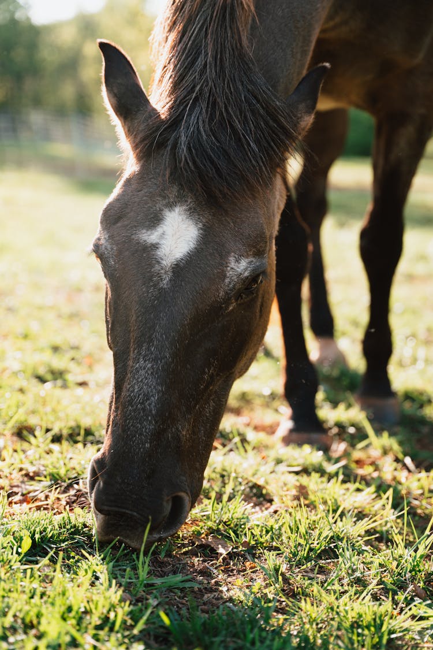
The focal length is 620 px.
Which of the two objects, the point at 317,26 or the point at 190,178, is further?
the point at 317,26

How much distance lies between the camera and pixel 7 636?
5.64 ft

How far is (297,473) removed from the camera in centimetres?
345

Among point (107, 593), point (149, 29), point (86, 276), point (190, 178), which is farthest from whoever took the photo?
point (149, 29)

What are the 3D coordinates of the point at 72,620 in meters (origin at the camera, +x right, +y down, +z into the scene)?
(-0.41, 0.85, 1.77)

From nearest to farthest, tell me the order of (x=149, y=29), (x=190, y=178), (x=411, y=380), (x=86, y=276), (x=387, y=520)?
(x=190, y=178) → (x=387, y=520) → (x=411, y=380) → (x=86, y=276) → (x=149, y=29)

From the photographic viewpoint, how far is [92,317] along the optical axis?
6.36m

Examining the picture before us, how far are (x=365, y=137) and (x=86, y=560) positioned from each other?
3127 centimetres

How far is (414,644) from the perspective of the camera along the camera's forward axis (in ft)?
6.50

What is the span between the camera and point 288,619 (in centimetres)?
201

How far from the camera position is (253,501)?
9.70 feet

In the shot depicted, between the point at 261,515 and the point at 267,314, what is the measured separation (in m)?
0.88

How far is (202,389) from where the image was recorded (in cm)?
229

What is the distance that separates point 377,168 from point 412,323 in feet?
9.52

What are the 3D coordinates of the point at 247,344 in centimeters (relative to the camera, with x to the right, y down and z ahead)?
(13, 8, 258)

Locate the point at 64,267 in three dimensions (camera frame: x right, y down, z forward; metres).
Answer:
(-2.05, -0.77, 8.38)

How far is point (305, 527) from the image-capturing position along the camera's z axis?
2.55 meters

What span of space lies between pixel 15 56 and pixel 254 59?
151 feet

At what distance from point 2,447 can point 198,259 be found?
5.29 ft

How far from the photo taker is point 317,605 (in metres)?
2.11

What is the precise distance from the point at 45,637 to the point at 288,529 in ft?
3.75

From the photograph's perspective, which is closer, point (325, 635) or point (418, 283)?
point (325, 635)

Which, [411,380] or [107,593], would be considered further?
[411,380]
